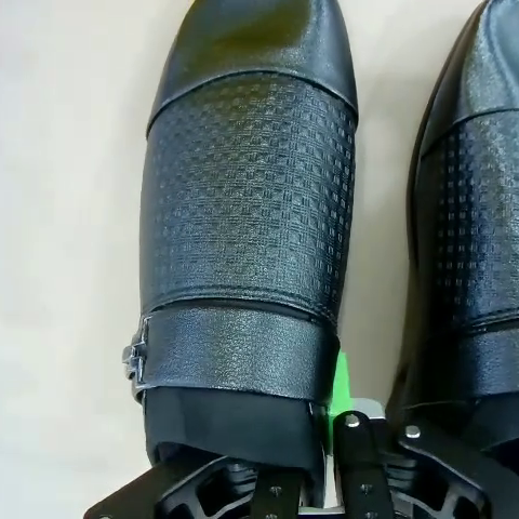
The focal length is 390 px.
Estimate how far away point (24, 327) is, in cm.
18.7
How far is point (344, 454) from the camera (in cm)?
9.2
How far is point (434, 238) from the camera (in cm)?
14.5
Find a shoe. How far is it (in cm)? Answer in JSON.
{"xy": [249, 173], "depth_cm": 11.4}
